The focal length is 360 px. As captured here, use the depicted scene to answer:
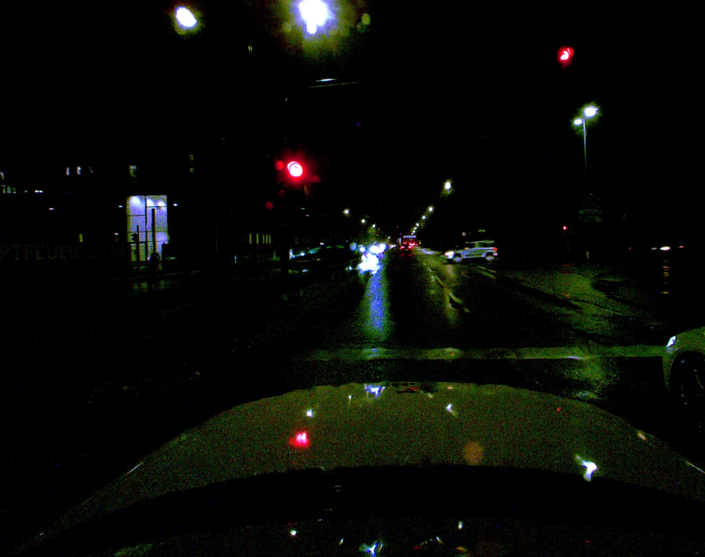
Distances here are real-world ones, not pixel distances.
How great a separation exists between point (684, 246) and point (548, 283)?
68.5ft

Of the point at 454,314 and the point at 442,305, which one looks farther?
the point at 442,305

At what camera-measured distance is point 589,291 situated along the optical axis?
10.2m

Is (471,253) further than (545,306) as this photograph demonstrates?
Yes

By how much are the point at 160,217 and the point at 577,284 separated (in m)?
30.1

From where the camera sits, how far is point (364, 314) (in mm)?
8351

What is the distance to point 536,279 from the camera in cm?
1381

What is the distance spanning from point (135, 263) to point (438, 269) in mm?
28660

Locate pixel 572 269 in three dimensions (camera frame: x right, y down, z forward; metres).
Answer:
(11.41, -0.40, 17.35)

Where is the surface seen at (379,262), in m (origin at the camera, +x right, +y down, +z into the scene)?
(3.50, -1.84, 42.26)

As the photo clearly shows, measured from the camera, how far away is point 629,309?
293 inches

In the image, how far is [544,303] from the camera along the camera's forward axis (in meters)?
8.62

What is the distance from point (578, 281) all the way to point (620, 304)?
532 centimetres

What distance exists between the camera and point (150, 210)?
1205 inches

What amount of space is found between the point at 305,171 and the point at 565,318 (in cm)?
663

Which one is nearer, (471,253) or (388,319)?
(388,319)

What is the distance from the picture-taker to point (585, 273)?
15462 millimetres

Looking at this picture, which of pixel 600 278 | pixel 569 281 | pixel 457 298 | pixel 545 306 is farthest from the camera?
pixel 600 278

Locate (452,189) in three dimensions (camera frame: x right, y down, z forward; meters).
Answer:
(15.81, -13.53, 53.80)

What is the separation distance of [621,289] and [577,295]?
228 cm

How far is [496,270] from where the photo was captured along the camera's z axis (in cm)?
1828

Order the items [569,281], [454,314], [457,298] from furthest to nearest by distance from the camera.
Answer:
1. [569,281]
2. [457,298]
3. [454,314]

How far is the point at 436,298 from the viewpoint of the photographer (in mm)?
10139
